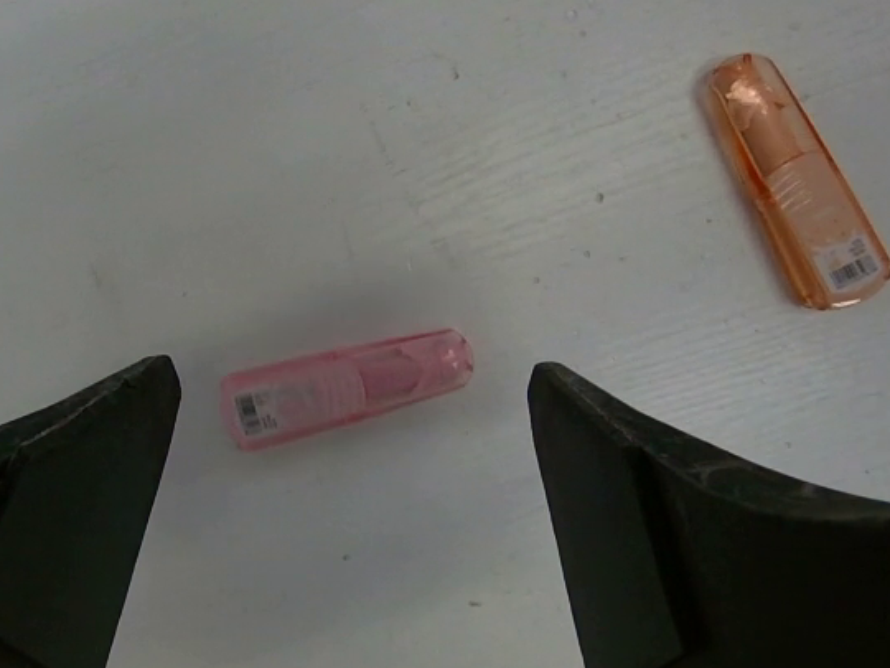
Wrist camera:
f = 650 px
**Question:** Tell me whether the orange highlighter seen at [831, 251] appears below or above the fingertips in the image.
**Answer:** The orange highlighter seen at [831, 251] appears above the fingertips in the image.

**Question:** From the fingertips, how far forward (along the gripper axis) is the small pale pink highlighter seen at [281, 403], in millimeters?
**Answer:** Roughly 27 millimeters.

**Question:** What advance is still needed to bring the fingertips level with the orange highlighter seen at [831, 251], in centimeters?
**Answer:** The orange highlighter seen at [831, 251]: 5.6 centimeters.

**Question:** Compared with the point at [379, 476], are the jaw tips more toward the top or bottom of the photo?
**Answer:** The jaw tips are nearer the top of the photo than the point at [379, 476].

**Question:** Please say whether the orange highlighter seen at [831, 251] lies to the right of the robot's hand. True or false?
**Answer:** true

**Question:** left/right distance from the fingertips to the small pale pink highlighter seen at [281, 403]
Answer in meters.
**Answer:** Looks like 0.025 meters to the left.

